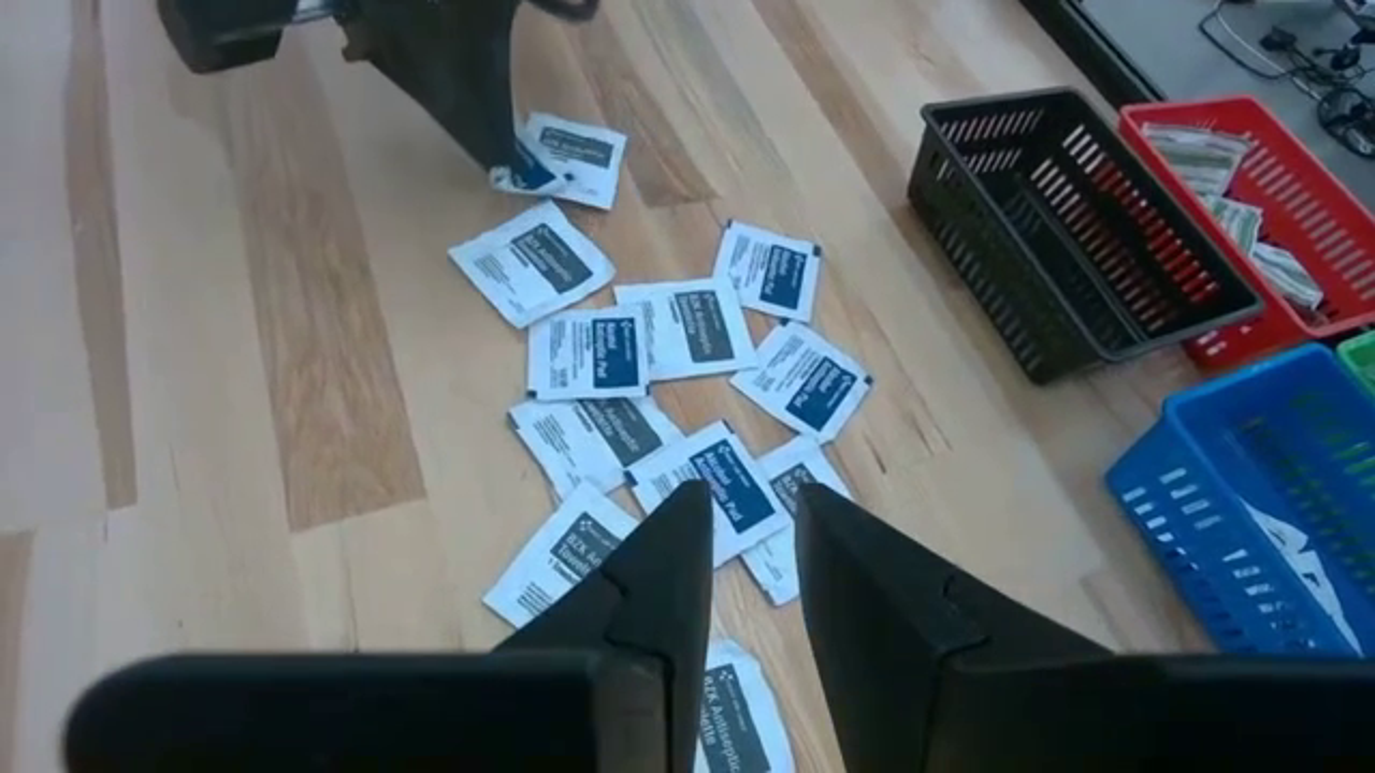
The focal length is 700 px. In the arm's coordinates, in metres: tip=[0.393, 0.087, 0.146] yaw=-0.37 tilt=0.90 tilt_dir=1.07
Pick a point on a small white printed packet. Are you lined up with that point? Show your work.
Small white printed packet: at (589, 344)
Where the gripper would land if lowered straight down: (642, 665)
Error right in the image ~ -0.028 m
Error up in the image ~ 0.128 m
Image right, in the arm's axes = (cos(yaw), sin(yaw)) = (cos(-0.37), sin(-0.37)) = (0.932, -0.362)
Image up, in the arm's axes = (-sin(yaw), cos(yaw)) = (0.362, 0.932)
Move = error right * image right + error up * image up = -0.028 * (0.932, -0.362) + 0.128 * (0.362, 0.932) = (0.020, 0.129) m
Goal = tip + move = (0.393, 0.087) + (0.020, 0.129) = (0.413, 0.216) m
Distance to move = sqrt(0.020**2 + 0.129**2) = 0.131 m
Lined up (within 0.02 m)? 0.131 >= 0.02, so no
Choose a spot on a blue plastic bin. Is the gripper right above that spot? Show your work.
Blue plastic bin: at (1257, 443)
Where the gripper would land if lowered straight down: (642, 665)
Error right in the image ~ 0.301 m
Error up in the image ~ 0.112 m
Image right, in the arm's axes = (cos(yaw), sin(yaw)) = (cos(-0.37), sin(-0.37)) = (0.932, -0.362)
Image up, in the arm's axes = (-sin(yaw), cos(yaw)) = (0.362, 0.932)
Move = error right * image right + error up * image up = 0.301 * (0.932, -0.362) + 0.112 * (0.362, 0.932) = (0.321, -0.005) m
Goal = tip + move = (0.393, 0.087) + (0.321, -0.005) = (0.714, 0.082) m
Distance to move = sqrt(0.321**2 + (-0.005)**2) = 0.321 m
Lined up (within 0.02 m)? 0.321 >= 0.02, so no
